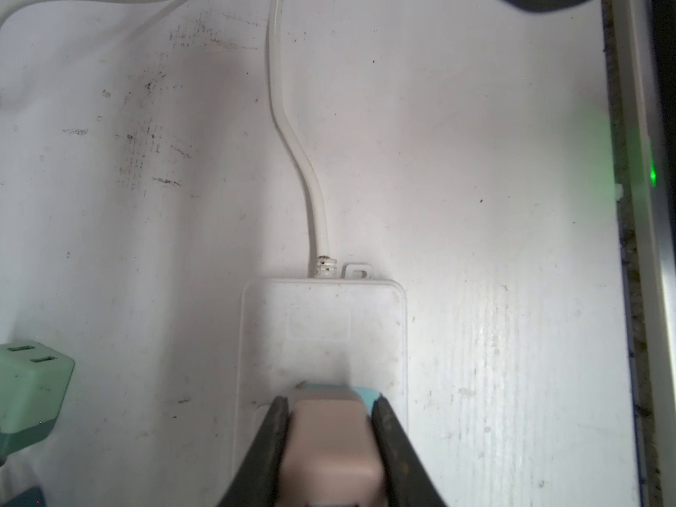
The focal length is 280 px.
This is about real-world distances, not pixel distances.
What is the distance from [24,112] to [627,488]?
42.4 cm

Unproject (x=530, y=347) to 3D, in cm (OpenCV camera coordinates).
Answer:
(9.7, 4.4, 14.7)

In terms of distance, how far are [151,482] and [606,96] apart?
1.061ft

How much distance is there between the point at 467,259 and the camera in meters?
0.155

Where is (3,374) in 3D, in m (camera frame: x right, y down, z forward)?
(-0.187, 0.063, 0.154)

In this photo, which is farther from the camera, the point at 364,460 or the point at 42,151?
the point at 42,151

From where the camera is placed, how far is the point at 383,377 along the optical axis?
125 millimetres

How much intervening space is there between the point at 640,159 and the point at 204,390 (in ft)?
0.861

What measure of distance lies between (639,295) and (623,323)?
0.60 inches

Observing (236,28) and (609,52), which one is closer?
(609,52)

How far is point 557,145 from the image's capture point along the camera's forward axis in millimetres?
157

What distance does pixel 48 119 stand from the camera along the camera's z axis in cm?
20.2

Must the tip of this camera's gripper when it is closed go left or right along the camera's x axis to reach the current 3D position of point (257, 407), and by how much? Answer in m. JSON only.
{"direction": "left", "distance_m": 0.033}

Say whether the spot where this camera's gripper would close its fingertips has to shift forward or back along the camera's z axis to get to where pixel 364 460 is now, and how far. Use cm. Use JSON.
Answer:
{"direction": "back", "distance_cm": 2.7}

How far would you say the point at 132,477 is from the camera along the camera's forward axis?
164 mm

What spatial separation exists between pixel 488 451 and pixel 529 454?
18 millimetres

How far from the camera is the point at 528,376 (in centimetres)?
14.6

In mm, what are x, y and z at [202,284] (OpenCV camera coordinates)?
(-83, 18, 172)

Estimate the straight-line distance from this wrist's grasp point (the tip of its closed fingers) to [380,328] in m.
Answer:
0.043

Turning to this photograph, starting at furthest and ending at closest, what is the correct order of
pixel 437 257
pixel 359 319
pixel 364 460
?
1. pixel 437 257
2. pixel 359 319
3. pixel 364 460

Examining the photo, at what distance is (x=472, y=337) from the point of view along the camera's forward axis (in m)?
0.151

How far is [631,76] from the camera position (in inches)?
6.14

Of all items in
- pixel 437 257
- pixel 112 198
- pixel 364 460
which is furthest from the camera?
pixel 112 198

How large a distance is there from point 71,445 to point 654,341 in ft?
1.062

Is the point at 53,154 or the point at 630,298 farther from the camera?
the point at 53,154

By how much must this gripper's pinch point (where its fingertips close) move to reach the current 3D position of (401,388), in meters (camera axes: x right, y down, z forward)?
(0.031, 0.006, 0.030)

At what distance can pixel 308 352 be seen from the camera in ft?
0.425
